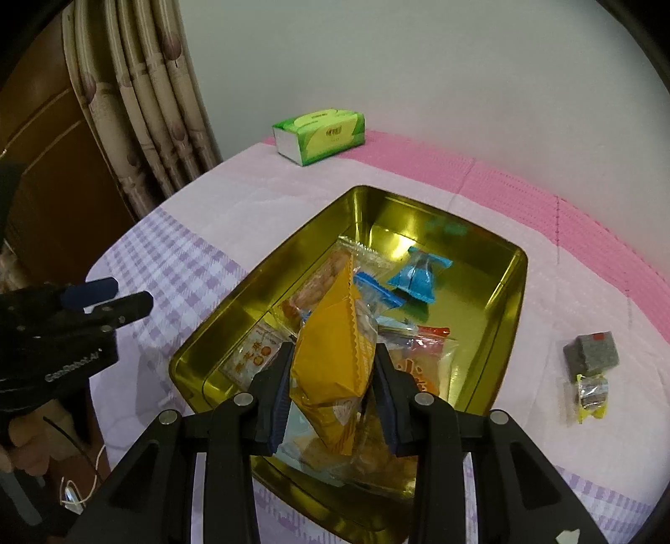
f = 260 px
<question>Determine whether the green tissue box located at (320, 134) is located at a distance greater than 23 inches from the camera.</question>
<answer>no</answer>
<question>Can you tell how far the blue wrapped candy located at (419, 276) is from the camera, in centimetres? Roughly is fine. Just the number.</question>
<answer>22</answer>
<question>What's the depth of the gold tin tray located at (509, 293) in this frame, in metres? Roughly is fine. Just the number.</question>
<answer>0.20</answer>
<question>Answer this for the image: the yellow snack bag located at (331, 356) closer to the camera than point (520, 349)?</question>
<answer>yes</answer>
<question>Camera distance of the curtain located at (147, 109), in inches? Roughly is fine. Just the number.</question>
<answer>22</answer>
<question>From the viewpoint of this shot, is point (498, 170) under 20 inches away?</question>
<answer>yes</answer>
